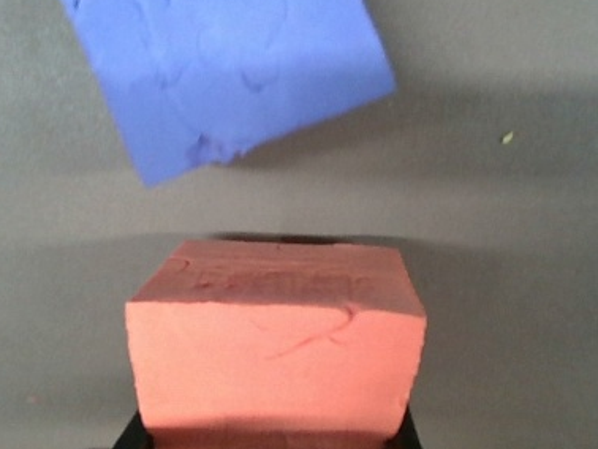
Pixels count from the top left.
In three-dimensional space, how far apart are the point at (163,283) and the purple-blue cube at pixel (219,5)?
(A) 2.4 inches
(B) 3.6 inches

A

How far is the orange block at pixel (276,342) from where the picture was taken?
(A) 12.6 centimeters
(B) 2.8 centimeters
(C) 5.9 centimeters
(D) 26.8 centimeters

A

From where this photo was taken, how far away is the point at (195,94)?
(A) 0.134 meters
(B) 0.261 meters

A

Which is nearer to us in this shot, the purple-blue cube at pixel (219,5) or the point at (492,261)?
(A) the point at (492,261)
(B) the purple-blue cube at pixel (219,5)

B

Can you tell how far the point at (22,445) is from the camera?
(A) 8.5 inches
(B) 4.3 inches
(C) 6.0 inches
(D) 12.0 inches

A

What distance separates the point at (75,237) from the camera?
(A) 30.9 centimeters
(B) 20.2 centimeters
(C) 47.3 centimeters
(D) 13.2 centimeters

B

